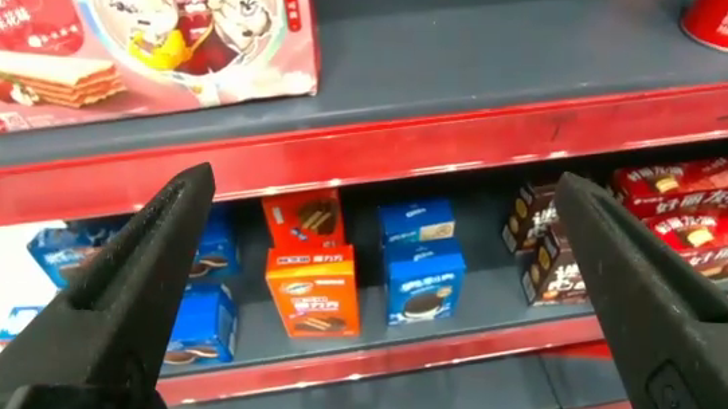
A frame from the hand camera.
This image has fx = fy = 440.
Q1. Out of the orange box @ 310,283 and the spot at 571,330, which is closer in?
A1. the orange box @ 310,283

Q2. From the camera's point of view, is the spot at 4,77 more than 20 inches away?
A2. no

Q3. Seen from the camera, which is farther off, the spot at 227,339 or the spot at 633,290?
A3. the spot at 227,339

